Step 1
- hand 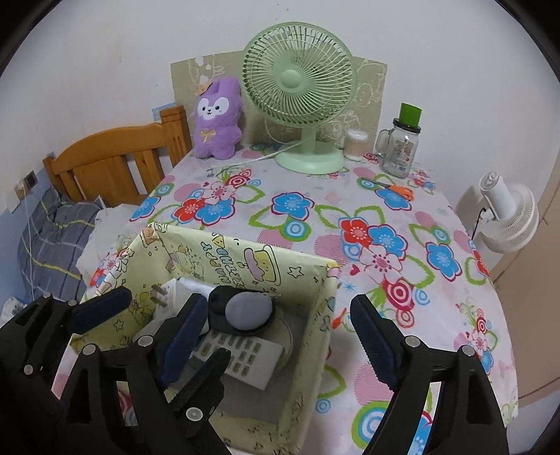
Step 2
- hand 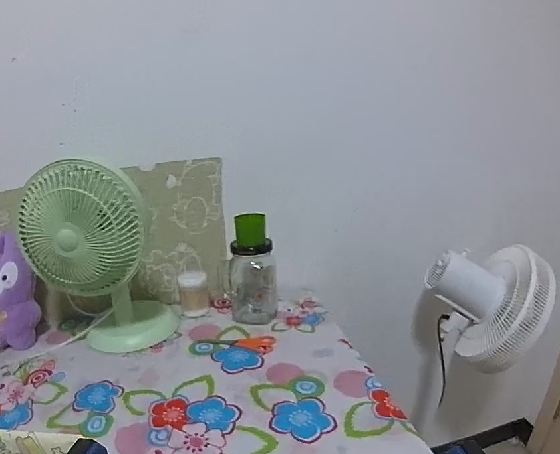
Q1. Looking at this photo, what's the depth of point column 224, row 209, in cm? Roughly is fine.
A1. 79

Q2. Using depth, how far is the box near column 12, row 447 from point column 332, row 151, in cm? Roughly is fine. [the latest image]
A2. 73

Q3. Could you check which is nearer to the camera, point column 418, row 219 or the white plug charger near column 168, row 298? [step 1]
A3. white plug charger near column 168, row 298

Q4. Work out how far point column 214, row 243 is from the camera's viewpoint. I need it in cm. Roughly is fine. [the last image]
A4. 80

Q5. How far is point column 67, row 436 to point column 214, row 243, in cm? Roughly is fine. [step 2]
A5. 53

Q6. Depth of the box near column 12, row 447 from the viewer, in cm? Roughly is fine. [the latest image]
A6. 29

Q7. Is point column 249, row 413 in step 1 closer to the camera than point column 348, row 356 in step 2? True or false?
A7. True.

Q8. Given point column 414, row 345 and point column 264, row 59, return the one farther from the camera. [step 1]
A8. point column 264, row 59

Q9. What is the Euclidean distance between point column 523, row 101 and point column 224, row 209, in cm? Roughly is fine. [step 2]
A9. 78

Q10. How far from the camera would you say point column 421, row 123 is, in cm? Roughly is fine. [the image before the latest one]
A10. 47

